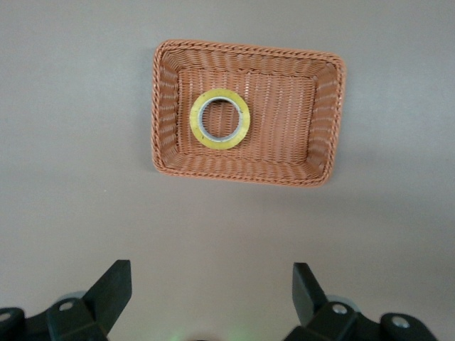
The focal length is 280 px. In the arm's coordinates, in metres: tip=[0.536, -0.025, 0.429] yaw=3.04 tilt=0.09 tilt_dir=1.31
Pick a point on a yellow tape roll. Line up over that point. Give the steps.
Yellow tape roll: pixel (229, 141)
Spot straight below the gripper: (227, 171)
Offset right in the image ≈ 0.007 m
Offset up in the image ≈ 0.059 m
Image right, in the arm's axes = (cos(yaw), sin(yaw)) = (cos(3.04), sin(3.04)) = (-0.995, 0.101)
Image up, in the arm's axes = (-sin(yaw), cos(yaw)) = (-0.101, -0.995)
Move = offset right · image right + offset up · image up = 0.007 · (-0.995, 0.101) + 0.059 · (-0.101, -0.995) = (-0.013, -0.058) m
Goal = tip + move = (0.536, -0.025) + (-0.013, -0.058) = (0.523, -0.083) m
Length of the move = √((-0.013)² + (-0.058)²) = 0.059 m
Already lined up (within 0.02 m)? 0.059 ≥ 0.02, so no
